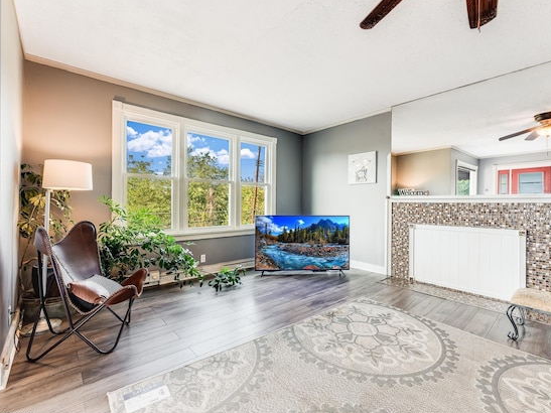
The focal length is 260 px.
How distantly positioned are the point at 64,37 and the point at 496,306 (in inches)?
196

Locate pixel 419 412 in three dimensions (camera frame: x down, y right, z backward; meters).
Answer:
(1.10, 0.78, -1.37)

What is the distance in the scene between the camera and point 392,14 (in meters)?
1.93

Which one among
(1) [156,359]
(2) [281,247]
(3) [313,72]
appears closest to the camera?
(1) [156,359]

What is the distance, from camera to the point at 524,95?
2.60m

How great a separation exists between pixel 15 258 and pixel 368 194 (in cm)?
424

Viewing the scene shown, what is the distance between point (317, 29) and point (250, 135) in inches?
96.5

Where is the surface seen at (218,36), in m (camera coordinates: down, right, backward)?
(-1.49, -0.49, -2.31)

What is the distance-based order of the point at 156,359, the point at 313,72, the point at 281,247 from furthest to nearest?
the point at 281,247
the point at 313,72
the point at 156,359

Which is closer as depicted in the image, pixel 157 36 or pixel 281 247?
pixel 157 36

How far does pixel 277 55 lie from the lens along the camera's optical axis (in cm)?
257

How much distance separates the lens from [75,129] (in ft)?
9.93

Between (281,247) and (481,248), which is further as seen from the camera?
(281,247)

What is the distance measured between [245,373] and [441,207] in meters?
3.11

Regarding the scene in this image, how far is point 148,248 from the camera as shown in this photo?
10.4ft

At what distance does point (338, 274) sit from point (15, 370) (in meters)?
3.48

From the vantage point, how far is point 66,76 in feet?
9.77

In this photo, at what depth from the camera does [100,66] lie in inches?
116

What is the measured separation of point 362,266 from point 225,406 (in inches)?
132

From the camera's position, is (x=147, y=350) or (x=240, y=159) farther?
(x=240, y=159)

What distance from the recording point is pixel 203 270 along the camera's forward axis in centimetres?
391

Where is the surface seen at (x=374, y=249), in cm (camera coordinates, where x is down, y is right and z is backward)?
(69, 161, -416)

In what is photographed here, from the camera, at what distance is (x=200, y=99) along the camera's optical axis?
374 cm
